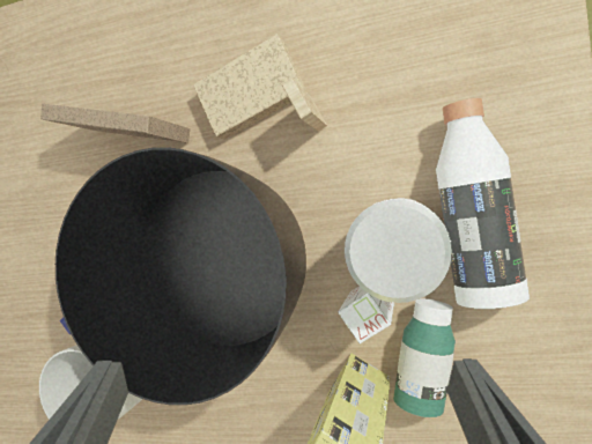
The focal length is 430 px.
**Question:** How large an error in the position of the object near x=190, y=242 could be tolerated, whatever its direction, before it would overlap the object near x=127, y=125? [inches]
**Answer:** Approximately 0.9 in

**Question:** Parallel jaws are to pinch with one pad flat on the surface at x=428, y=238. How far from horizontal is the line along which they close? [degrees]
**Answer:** Approximately 90 deg

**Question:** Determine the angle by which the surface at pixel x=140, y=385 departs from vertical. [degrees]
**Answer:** Approximately 2 deg

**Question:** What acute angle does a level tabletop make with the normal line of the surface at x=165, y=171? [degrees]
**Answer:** Approximately 7 deg

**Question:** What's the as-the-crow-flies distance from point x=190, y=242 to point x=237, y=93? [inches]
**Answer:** Approximately 6.1 in

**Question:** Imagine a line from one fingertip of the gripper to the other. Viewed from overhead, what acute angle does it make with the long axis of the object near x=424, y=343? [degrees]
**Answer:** Approximately 83 deg

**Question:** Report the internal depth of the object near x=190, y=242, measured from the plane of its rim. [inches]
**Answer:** Approximately 4.0 in

